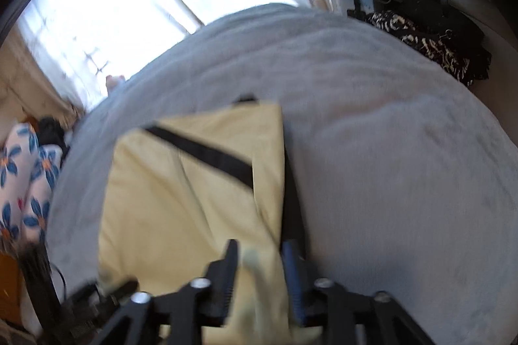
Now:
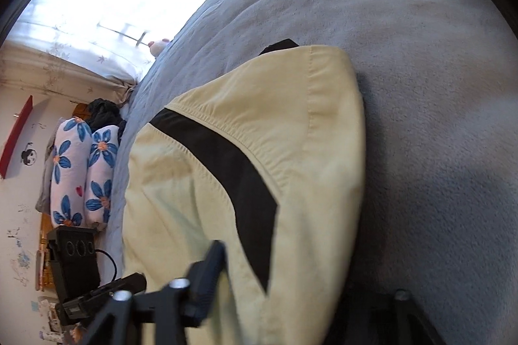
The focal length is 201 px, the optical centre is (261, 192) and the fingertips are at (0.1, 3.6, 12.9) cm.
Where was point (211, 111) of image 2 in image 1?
[198, 134]
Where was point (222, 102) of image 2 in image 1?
[208, 130]
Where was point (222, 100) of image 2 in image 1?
[208, 128]
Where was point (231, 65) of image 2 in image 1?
[201, 109]
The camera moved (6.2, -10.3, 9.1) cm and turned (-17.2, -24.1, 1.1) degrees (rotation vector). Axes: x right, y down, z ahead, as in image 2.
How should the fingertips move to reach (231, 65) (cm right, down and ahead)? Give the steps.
In image 1: (201, 109)
Lens distortion: too large to triangulate
Estimated depth: about 20.9 cm
Right of the camera: about -3.7 cm
Down from the camera: about -15.6 cm
From the fingertips = (right, down, depth) - fingertips = (-3.7, -15.6, 20.9) - (0.1, 3.6, 12.9) = (-3.8, -19.2, 8.0) cm
Between the fingers? no
